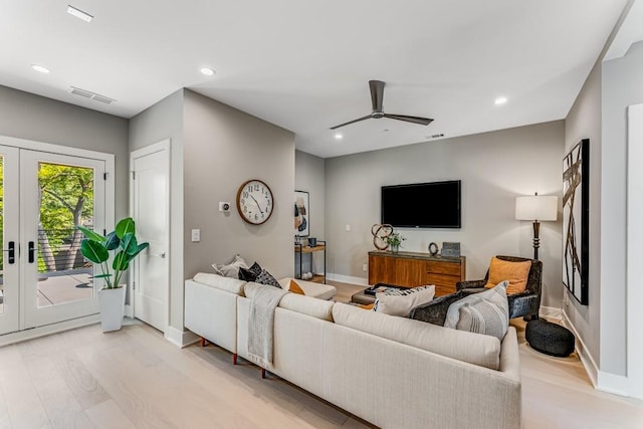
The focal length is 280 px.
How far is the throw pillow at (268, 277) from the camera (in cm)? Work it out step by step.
Edge pixels: (259, 272), (280, 288)
Physical span ≈ 26.4 cm
Apparent span = sqrt((280 - 259)^2 + (288 - 272)^2) = 26 px
Distance from the camera = focal length * physical span / apparent span = 280 * 26.4 / 26 = 284.3 cm
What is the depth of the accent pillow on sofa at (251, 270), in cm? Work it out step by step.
Edge pixels: (238, 270), (262, 270)
Physical span ≈ 23.4 cm
Apparent span = 262 - 238 = 24 px
Distance from the camera = focal length * physical span / apparent span = 280 * 23.4 / 24 = 273.0 cm
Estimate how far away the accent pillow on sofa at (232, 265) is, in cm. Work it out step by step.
Edge pixels: (216, 273), (246, 262)
Physical span ≈ 34.5 cm
Apparent span = sqrt((246 - 216)^2 + (273 - 262)^2) = 32 px
Distance from the camera = focal length * physical span / apparent span = 280 * 34.5 / 32 = 301.9 cm
